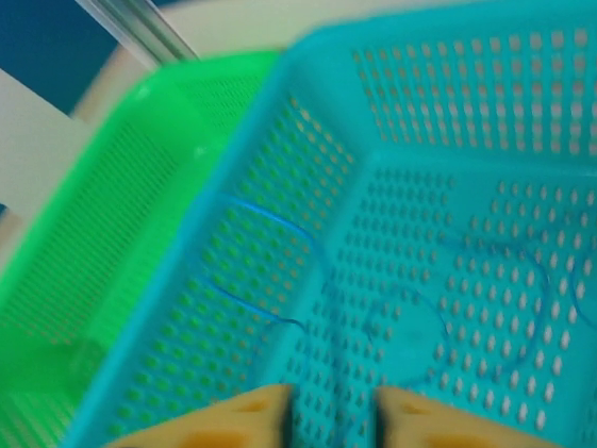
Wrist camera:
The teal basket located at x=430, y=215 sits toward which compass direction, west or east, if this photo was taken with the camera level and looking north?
East.
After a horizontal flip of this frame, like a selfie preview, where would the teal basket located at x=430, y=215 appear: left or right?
Left.
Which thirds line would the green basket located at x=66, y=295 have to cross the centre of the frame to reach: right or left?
Right.
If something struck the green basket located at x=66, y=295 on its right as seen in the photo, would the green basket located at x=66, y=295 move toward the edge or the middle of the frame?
The edge.
